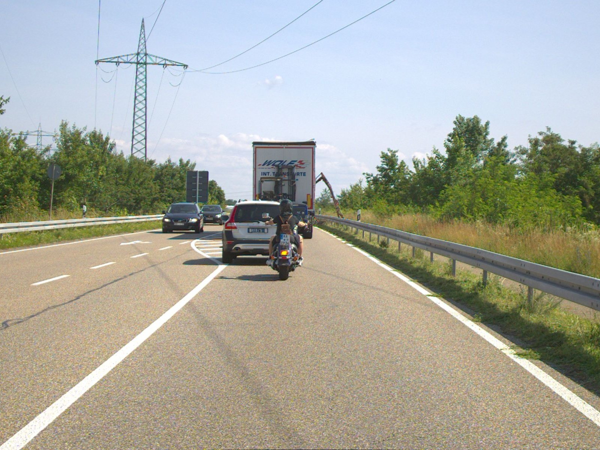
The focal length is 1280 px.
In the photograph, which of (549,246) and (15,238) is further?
(15,238)

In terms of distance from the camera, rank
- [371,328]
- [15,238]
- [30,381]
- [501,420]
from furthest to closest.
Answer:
[15,238] → [371,328] → [30,381] → [501,420]

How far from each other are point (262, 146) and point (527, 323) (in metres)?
37.7

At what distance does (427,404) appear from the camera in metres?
9.75

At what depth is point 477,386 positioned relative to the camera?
10726 millimetres

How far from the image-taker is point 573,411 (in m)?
9.50

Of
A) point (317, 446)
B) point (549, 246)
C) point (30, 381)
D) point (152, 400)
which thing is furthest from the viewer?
point (549, 246)

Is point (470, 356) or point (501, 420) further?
point (470, 356)

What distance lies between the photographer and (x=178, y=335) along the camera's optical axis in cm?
1458

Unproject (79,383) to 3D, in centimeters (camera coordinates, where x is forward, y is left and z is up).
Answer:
(1073, 184, -131)

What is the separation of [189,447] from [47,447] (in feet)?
2.82

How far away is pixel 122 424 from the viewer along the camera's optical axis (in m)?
8.74

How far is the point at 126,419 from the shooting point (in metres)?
8.93

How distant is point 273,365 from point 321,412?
2.68 meters

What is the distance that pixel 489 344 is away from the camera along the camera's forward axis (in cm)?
1395

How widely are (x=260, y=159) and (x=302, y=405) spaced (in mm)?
43141

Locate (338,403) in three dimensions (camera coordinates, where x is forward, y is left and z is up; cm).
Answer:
(977, -29, -135)

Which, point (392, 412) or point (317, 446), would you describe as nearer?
point (317, 446)

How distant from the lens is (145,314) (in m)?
17.1

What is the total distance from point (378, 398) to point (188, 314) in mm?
7349

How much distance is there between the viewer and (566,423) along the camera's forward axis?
8930 millimetres

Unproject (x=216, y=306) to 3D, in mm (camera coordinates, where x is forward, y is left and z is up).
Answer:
(18554, 1210, -1171)

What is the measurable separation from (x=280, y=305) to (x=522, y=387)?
848 cm
